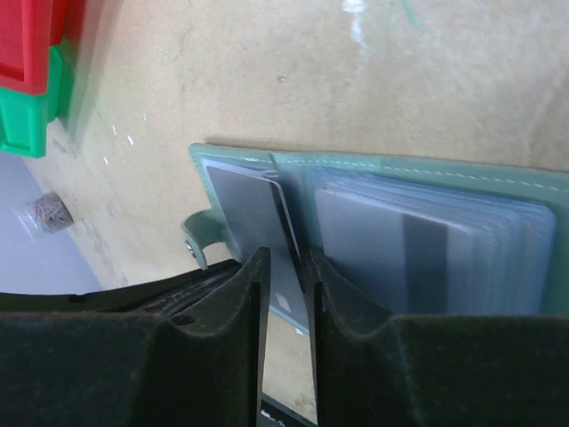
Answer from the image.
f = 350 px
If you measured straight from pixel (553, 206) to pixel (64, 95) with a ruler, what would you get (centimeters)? 32.3 cm
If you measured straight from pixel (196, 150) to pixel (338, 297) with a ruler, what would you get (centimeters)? 11.6 cm
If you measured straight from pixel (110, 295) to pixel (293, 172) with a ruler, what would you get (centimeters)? 10.5 cm
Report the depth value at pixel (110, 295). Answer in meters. 0.162 m
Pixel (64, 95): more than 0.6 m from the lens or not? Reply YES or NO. NO
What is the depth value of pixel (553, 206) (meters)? 0.080 m
